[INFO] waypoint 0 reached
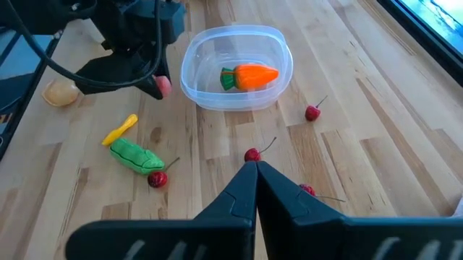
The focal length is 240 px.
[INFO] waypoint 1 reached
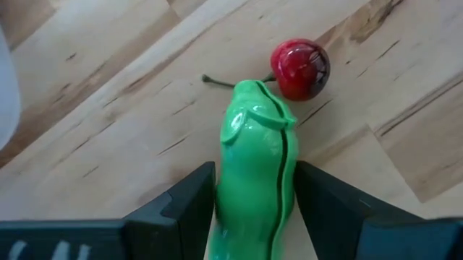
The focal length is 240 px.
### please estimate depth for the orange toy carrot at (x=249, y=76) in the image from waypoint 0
About 378 millimeters.

